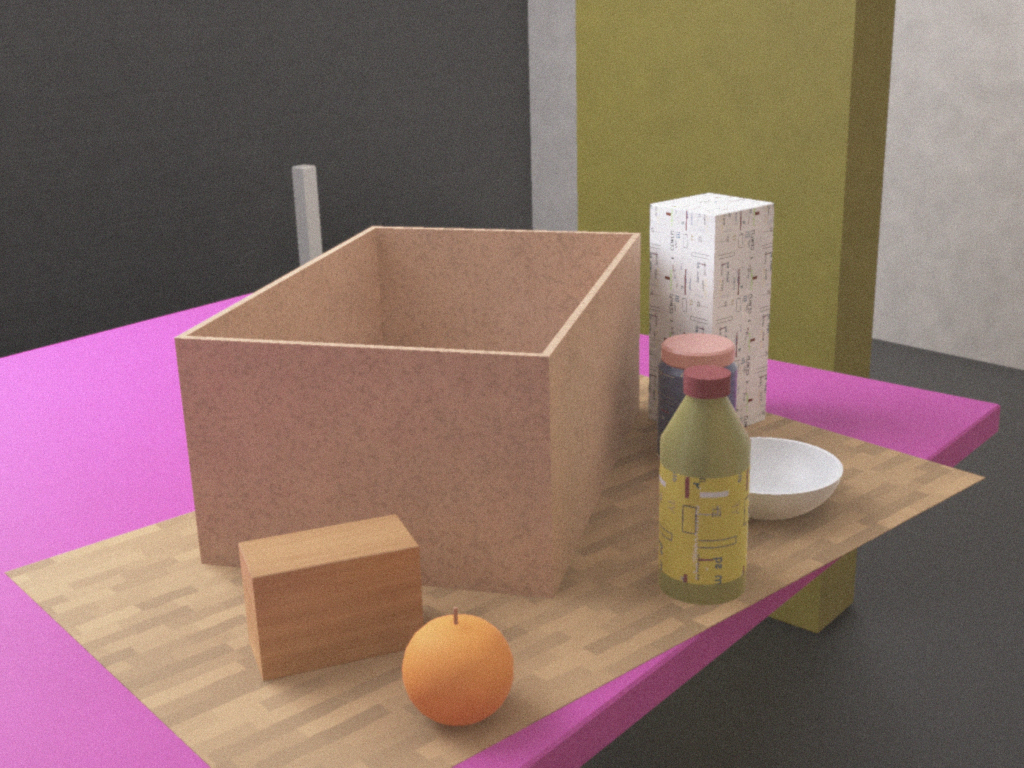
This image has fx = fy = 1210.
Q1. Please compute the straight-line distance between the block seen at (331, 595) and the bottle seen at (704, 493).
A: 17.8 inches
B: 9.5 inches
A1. B

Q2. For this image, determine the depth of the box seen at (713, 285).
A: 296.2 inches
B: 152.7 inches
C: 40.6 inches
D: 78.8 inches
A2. C

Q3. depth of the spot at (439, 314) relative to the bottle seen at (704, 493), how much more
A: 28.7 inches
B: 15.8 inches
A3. B

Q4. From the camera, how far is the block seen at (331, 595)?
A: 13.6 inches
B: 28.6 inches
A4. B

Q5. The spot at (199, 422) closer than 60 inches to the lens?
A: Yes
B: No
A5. A

